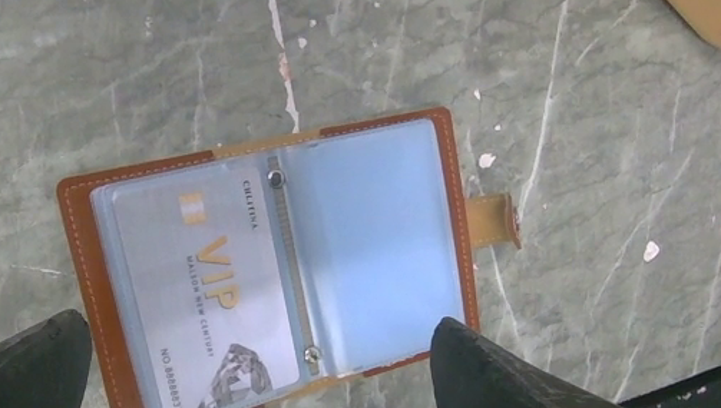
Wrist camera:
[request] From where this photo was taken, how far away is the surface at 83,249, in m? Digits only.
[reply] 0.209
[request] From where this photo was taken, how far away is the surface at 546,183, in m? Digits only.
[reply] 0.297
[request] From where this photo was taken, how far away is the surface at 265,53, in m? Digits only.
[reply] 0.240
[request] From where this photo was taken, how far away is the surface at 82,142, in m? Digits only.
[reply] 0.213
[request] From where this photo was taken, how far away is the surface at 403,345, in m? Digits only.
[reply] 0.254
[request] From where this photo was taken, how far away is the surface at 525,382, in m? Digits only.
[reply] 0.100
